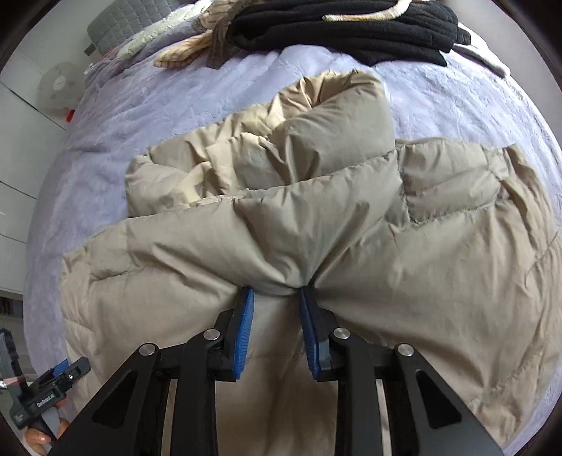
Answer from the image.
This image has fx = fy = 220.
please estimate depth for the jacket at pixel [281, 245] 10.9cm
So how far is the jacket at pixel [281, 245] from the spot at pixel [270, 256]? 0.8cm
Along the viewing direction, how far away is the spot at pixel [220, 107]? 24.4cm
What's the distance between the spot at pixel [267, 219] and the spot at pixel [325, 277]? 4.5cm
